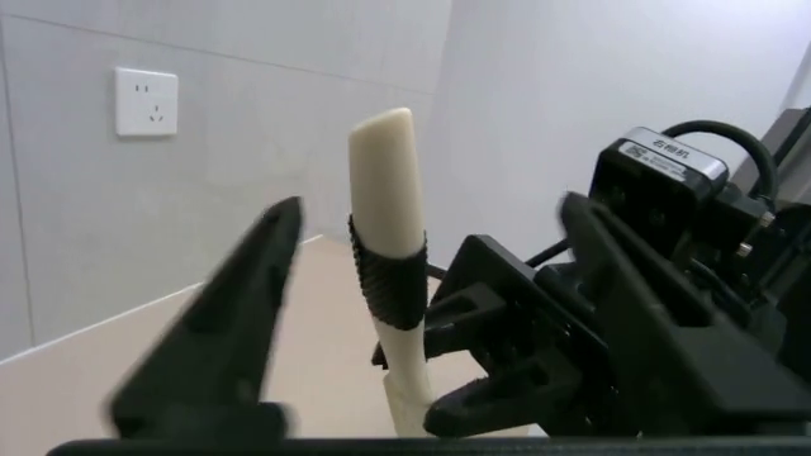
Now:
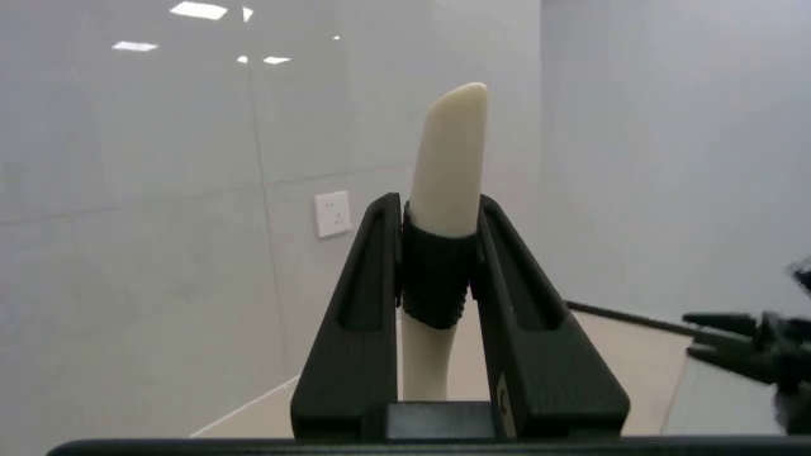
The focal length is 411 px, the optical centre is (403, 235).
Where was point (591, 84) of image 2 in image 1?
[505, 42]
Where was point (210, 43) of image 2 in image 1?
out of view
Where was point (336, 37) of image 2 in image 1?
out of view
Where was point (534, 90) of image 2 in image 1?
[446, 31]
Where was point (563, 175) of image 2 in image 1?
[457, 136]
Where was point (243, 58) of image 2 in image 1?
out of view
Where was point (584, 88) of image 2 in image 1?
[498, 45]
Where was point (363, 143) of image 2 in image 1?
[215, 9]
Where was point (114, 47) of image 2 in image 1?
out of view
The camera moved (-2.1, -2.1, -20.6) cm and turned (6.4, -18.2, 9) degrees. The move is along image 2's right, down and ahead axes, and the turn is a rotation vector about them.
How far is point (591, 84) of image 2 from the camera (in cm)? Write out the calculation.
Match in image 1: (505, 42)
Lens distortion: small
With the camera's turn undone = (505, 42) rotated by (-6.4, 18.2, -9) degrees = (618, 50)
Disparity in y = 50 - 84 = -34 px
Pixels from centre = 50 - 235 = -185 px
Depth = (focal length × move down - pixels from centre × move ahead) / disparity = (411 × (-2.1) - (-185) × (-20.6)) / (-34) = (-863.1 - 3811) / (-34) = -4674.1 / (-34) = 137.5 cm
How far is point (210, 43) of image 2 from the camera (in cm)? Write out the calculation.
Match in image 1: out of view, so can't triangulate
Depth ≈ 57.0 cm
